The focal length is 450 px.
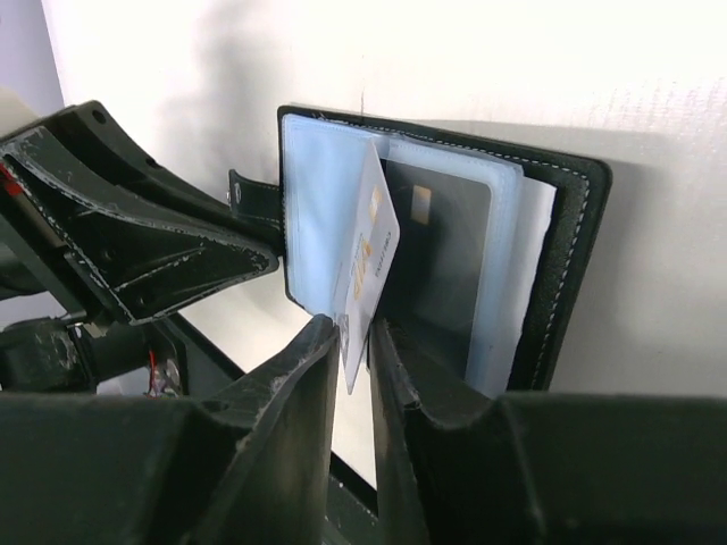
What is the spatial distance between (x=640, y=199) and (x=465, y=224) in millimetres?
44

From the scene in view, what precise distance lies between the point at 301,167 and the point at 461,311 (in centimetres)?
10.0

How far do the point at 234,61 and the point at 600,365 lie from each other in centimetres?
22.7

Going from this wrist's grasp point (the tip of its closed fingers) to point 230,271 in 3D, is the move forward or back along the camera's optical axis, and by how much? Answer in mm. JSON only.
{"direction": "forward", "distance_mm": 81}

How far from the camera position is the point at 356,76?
176mm

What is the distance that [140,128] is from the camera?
1.247ft

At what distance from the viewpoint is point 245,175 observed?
26.0cm

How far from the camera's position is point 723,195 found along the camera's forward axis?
10.0 cm

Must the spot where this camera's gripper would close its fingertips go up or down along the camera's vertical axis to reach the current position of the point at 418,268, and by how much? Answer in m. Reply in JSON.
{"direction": "up", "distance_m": 0.019}

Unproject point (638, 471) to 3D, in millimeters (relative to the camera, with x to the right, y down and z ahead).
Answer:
(19, 14, 31)

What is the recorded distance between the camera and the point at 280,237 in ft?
0.76

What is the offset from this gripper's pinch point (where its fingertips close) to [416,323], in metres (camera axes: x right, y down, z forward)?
(0.021, 0.000, 0.003)

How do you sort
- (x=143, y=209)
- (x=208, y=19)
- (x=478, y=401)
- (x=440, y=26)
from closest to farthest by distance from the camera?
(x=478, y=401) < (x=440, y=26) < (x=143, y=209) < (x=208, y=19)

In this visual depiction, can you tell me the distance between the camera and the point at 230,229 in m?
0.22

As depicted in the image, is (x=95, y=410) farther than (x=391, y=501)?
No

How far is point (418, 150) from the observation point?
13.0cm

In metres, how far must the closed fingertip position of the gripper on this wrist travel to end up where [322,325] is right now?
0.02

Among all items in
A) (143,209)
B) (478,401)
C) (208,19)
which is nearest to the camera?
(478,401)

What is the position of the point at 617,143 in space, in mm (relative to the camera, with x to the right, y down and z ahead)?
(66, -32, 113)

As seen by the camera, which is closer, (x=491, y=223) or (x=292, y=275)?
(x=491, y=223)

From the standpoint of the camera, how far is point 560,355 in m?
0.14

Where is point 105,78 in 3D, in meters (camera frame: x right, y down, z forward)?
(-0.245, -0.182, 0.422)

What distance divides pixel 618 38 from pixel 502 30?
0.03 m

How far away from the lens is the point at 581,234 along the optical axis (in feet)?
0.34

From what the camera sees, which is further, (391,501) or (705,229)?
(705,229)

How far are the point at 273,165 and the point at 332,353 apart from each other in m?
0.14

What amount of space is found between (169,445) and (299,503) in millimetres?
46
